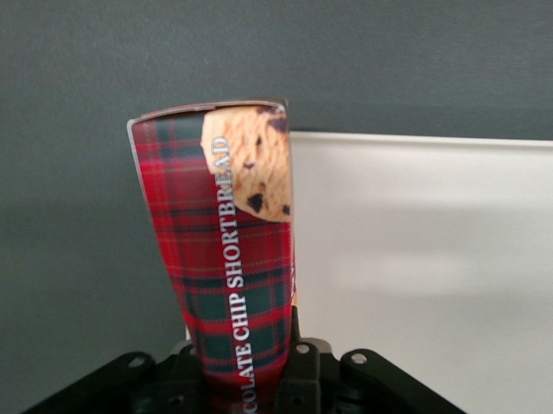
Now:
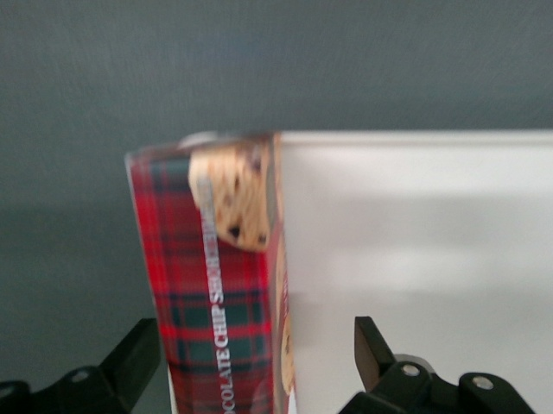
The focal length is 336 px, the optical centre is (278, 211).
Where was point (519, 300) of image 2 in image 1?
[495, 292]
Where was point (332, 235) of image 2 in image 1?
[336, 228]
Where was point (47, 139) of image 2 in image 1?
[87, 131]
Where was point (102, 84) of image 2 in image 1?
[141, 85]
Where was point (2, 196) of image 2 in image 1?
[42, 180]
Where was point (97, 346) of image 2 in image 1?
[118, 320]
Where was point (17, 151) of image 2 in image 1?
[60, 140]
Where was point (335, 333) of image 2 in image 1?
[335, 316]
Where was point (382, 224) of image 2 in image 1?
[380, 220]
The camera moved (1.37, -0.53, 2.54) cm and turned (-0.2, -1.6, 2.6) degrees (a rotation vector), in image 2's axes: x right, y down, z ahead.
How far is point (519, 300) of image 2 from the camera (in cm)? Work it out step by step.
Same point in image 1: (495, 292)
Lens distortion: small
Corrected for the turn = (495, 292) rotated by (0.2, 1.6, -2.6) degrees = (512, 282)
Disparity in y = 282 - 300 = -18 px
Pixels from centre = 282 - 211 = 71 px
Depth = (focal length * move down - pixels from centre * move ahead) / disparity = (336 * (-0.53) - 71 * 2.54) / (-18) = (-178.08 - 180.34) / (-18) = -358.42 / (-18) = 19.9 cm
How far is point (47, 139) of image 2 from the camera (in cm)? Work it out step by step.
Same point in image 1: (87, 131)
Lens distortion: small
Corrected for the turn = (87, 131) rotated by (0.2, 1.6, -2.6) degrees = (96, 139)
Disparity in x = 96 - 47 = 49 px
Pixels from centre = 96 - 278 = -182 px
Depth = (focal length * move right - pixels from centre * move ahead) / disparity = (336 * 1.37 - (-182) * 2.54) / 49 = (460.32 - (-462.28)) / 49 = 922.6 / 49 = 18.8 cm
